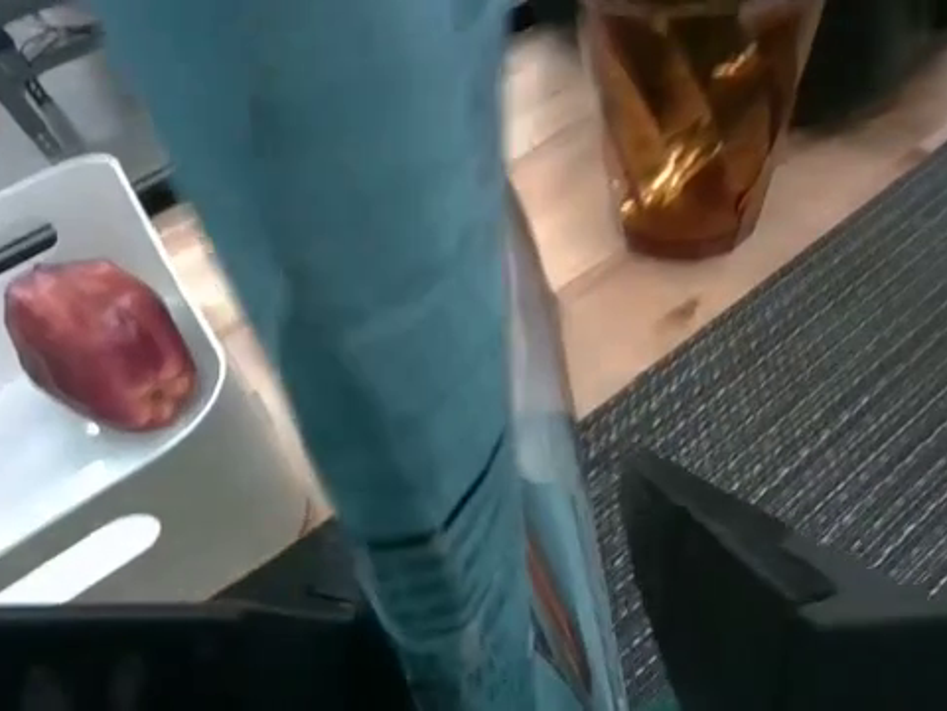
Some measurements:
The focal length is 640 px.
Operator: narrower than 9cm, the red fruit? Yes or no?
Robot: Yes.
